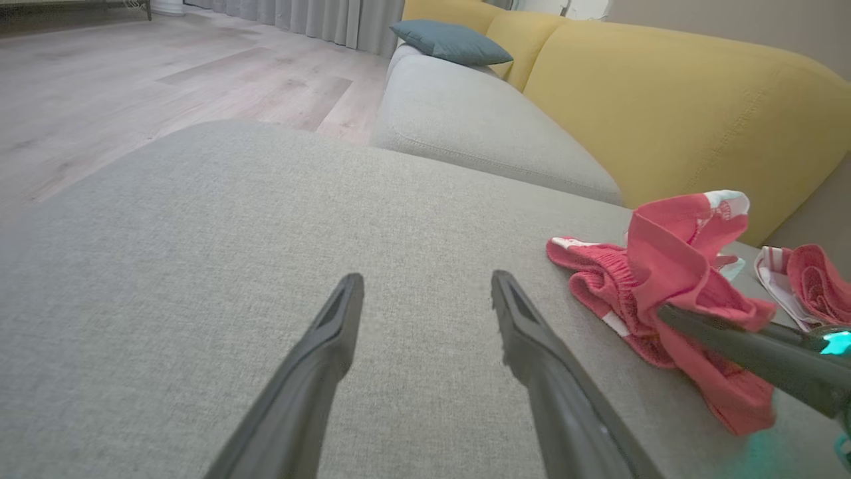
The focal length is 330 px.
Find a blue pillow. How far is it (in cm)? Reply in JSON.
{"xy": [450, 42], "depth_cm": 150.4}
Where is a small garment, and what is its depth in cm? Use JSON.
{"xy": [645, 275], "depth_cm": 20.6}
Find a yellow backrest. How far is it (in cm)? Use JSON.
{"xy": [701, 114], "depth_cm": 61.4}
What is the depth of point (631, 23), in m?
1.338
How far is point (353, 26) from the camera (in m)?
3.169
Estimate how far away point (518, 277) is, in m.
0.267
